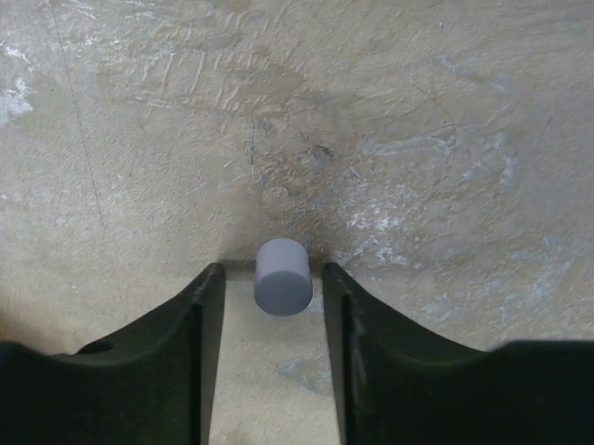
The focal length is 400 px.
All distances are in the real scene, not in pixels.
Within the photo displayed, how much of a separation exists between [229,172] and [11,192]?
0.076m

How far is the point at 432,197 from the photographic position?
5.66 inches

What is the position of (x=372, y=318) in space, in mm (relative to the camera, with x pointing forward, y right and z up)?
(92, 17, -22)

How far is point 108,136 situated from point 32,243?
5.3cm

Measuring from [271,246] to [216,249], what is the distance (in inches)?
0.83

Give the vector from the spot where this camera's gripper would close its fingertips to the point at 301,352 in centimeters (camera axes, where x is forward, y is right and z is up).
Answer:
(2.5, 1.0, -2.8)

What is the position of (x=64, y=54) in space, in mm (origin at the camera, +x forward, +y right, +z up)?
(116, -69, 50)

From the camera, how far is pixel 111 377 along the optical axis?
0.046 meters

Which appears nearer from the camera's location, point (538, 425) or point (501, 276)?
point (538, 425)

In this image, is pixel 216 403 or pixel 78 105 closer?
pixel 78 105

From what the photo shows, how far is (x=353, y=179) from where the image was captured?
0.139 metres

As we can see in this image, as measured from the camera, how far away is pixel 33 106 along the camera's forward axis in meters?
0.121

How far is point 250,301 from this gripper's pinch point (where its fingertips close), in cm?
1.6

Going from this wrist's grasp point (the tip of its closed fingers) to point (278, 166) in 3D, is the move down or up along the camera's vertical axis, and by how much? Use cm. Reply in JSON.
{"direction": "up", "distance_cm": 4.7}

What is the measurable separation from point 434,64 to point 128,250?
12.1cm

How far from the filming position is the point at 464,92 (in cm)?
12.8

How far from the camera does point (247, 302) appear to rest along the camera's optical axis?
0.159 meters

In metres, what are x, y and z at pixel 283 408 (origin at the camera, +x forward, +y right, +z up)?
(0.188, -0.007, -0.088)

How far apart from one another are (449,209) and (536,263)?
0.045 m

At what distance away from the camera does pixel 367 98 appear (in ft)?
0.417

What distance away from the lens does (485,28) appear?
120 mm

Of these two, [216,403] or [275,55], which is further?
[216,403]

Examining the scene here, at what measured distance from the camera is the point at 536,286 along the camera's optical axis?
0.538 feet

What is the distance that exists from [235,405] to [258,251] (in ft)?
0.281

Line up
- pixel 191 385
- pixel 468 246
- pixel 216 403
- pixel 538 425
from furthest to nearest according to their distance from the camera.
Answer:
pixel 216 403 → pixel 468 246 → pixel 191 385 → pixel 538 425

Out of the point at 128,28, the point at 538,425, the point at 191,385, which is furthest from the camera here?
the point at 128,28

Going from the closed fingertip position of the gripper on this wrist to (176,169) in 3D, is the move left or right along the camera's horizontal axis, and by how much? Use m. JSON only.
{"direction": "left", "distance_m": 0.031}
